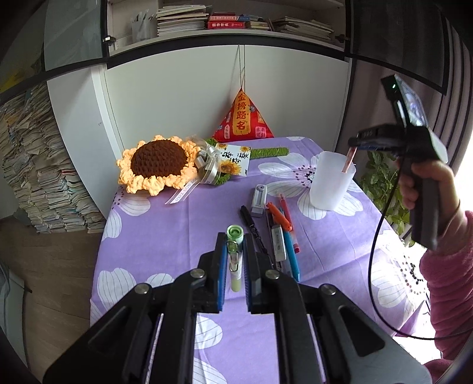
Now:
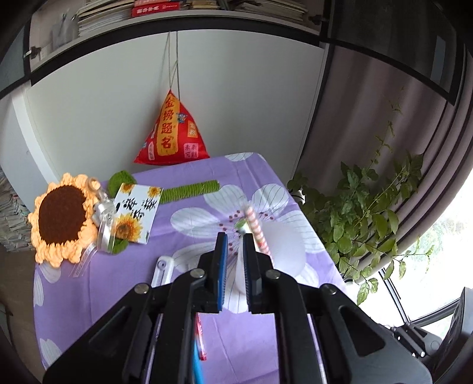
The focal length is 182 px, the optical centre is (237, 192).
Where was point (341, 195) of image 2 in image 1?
[368, 172]
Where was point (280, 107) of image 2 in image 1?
[318, 109]
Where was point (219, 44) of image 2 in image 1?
[274, 58]
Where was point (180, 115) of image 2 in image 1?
[251, 106]
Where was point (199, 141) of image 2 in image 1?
[265, 126]
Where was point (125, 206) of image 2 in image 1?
[223, 155]
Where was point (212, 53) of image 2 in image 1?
[269, 64]
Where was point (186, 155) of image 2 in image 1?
[257, 135]
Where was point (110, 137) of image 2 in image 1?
[184, 121]
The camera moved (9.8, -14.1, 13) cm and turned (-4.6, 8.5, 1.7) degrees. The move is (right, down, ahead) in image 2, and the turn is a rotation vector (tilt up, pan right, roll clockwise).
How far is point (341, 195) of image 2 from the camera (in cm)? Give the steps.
Match in image 1: (368, 172)
Lens distortion: too large to triangulate
Depth by eye ≈ 46.0 cm
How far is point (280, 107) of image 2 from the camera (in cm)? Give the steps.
Match in image 1: (318, 109)
Lens distortion: too large to triangulate
Depth by eye ≈ 61.3 cm
